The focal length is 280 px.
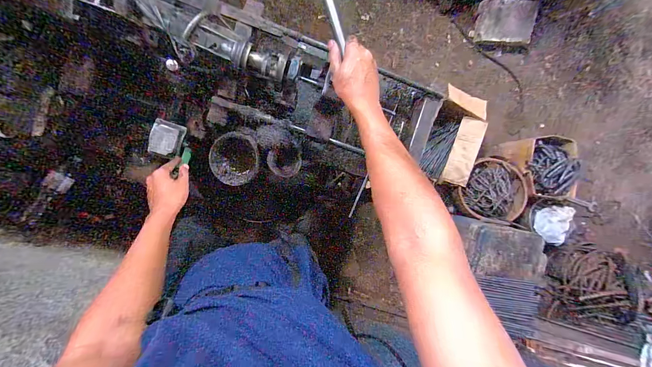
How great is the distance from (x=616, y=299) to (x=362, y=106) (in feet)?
6.53

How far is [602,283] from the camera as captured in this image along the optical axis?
4.790ft

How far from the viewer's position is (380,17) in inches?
53.83

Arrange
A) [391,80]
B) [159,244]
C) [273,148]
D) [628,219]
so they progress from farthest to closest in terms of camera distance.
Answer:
[628,219], [391,80], [273,148], [159,244]

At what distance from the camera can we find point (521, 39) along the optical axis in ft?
4.62

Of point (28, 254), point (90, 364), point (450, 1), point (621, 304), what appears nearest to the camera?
point (90, 364)

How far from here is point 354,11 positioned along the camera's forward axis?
4.420 ft

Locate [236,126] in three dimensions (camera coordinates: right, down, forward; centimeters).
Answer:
(-21.0, -13.5, 65.1)

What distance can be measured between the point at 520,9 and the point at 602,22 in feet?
1.50

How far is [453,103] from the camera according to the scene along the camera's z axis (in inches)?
52.94

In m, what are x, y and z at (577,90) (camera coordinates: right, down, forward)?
(1.493, -0.553, 1.644)

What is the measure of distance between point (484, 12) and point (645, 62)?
143.1 centimetres

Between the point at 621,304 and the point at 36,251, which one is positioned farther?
the point at 621,304

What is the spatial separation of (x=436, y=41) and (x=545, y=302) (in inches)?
62.82

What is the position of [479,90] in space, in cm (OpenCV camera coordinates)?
(81.3, -49.5, 146.5)

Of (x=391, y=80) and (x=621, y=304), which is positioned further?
(x=621, y=304)

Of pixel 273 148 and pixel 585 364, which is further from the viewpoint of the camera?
pixel 585 364

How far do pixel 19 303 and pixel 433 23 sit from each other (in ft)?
6.33

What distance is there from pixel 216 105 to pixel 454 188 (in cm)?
117.3

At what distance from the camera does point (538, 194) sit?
1.32 meters

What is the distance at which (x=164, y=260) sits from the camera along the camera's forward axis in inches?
17.80

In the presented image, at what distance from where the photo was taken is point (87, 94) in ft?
2.40

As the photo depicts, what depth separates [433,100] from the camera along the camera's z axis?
0.69 m
